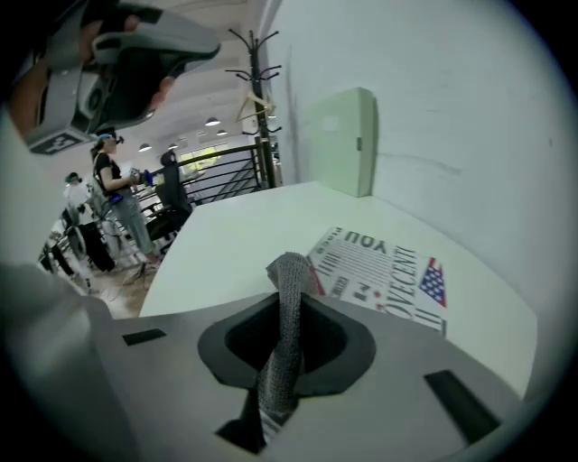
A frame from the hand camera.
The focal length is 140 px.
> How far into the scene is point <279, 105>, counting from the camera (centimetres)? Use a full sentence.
Measured from the camera, point <279, 105> is 89.3 cm away.
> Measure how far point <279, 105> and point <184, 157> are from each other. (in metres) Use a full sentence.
The estimated distance from point <184, 157> to point <279, 105> is 4.892 m.
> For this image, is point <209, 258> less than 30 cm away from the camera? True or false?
true
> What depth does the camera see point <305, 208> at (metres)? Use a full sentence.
The z-distance from the camera to point <305, 208> is 0.366 m.
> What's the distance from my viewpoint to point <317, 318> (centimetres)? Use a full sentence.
The distance between the lens and point <317, 318> is 7.4 cm.
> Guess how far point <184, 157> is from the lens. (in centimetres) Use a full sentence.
Seen from the camera, point <184, 157> lies at a depth of 382.4 cm.
